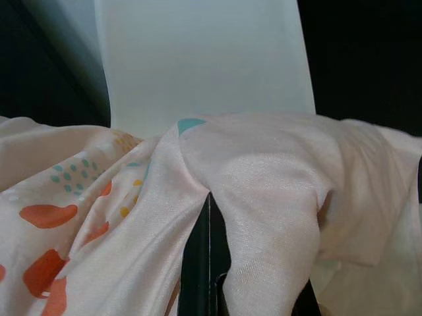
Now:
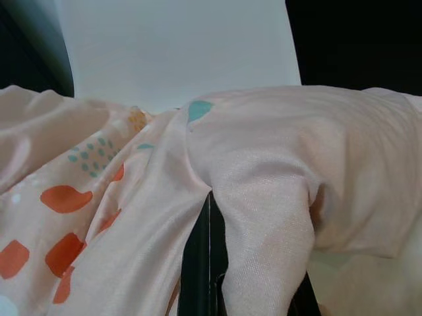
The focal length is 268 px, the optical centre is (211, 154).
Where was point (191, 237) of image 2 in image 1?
on the gripper
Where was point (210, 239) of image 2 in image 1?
on the gripper
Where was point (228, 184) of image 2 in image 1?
moved
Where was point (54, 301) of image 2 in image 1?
out of view
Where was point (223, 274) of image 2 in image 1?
on the gripper
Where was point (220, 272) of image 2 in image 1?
on the gripper
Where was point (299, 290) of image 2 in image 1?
on the gripper
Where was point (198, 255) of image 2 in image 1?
on the gripper
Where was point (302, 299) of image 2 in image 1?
on the gripper
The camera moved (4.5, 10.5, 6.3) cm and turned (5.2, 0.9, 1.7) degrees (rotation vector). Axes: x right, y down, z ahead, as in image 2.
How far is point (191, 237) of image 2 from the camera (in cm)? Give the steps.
Match in image 1: it moves with the camera, so can't triangulate
Depth ≈ 8.3 cm
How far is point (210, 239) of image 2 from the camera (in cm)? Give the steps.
Match in image 1: it moves with the camera, so can't triangulate
Depth ≈ 7.9 cm
